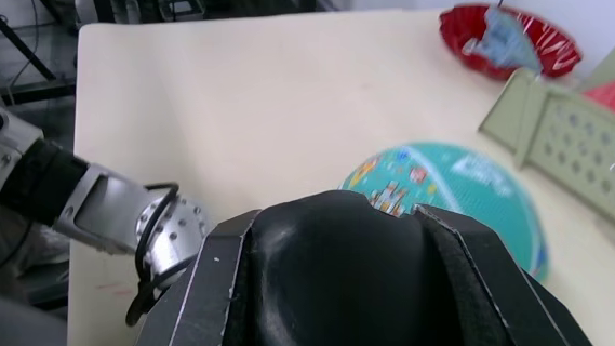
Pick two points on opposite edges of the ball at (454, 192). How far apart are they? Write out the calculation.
Physical size ~ 12.8 cm
Edge pixels: (373, 156), (542, 231)
Size in pixels = sqrt((542 - 373)**2 + (231 - 156)**2) = 185 px
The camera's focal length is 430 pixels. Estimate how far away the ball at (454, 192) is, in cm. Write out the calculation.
Depth = focal length * physical size / size in pixels = 430 * 12.8 / 185 = 29.8 cm
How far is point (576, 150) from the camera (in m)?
0.46
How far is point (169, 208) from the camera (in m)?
0.33
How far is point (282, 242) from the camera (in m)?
0.08
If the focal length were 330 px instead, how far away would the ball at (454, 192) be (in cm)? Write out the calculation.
Depth = focal length * physical size / size in pixels = 330 * 12.8 / 185 = 22.8 cm
